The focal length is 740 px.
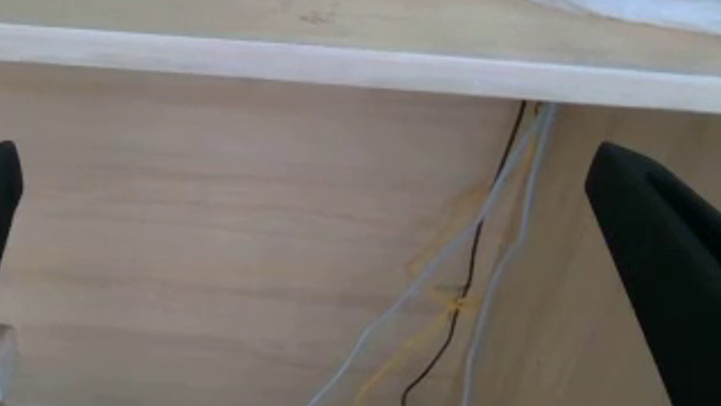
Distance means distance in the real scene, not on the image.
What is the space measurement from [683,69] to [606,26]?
47 mm

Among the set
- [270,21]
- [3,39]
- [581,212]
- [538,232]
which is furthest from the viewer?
[538,232]

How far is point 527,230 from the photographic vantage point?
0.96m

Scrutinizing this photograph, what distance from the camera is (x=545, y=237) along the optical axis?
2.969ft

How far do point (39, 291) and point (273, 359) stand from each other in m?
0.38

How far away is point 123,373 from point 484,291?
59.2 centimetres

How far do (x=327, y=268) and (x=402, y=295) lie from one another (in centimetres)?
11.8

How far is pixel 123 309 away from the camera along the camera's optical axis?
1104 mm

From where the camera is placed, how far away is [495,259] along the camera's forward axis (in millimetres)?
1034

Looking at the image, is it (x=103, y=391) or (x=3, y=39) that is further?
(x=103, y=391)

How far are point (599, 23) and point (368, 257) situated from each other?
68.9 centimetres

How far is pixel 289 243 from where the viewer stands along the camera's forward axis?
103.4 cm

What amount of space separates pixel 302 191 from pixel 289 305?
0.697ft

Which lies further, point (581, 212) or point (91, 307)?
point (91, 307)

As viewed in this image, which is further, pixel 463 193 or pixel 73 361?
pixel 73 361

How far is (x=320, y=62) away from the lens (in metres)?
0.34

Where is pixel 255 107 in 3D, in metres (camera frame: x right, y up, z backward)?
(-0.127, 0.113, -0.899)

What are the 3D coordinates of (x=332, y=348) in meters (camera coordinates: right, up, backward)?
(-0.045, -0.227, -1.169)

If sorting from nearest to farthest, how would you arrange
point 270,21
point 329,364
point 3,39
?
point 3,39
point 270,21
point 329,364

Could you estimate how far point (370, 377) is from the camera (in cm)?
121.3

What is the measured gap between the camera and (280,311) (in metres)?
1.12

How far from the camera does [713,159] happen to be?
0.62 meters

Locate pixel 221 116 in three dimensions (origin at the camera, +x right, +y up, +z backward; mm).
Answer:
(-169, 103, -903)
